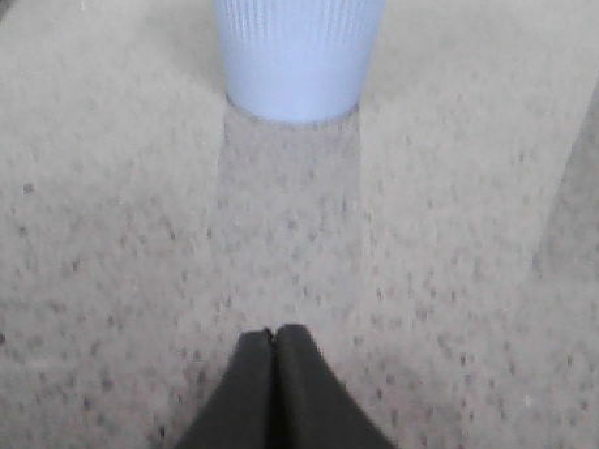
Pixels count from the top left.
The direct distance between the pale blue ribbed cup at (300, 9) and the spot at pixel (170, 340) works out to twelve centimetres.
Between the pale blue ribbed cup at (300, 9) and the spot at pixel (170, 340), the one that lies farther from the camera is the pale blue ribbed cup at (300, 9).
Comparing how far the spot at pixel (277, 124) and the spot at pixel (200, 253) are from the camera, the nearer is the spot at pixel (200, 253).
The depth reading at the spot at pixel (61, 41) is thirty-one centimetres.
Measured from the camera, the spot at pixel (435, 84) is twenty-nine centimetres away.
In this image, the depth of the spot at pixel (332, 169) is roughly twenty-three centimetres.
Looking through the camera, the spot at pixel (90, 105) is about twenty-six centimetres away.
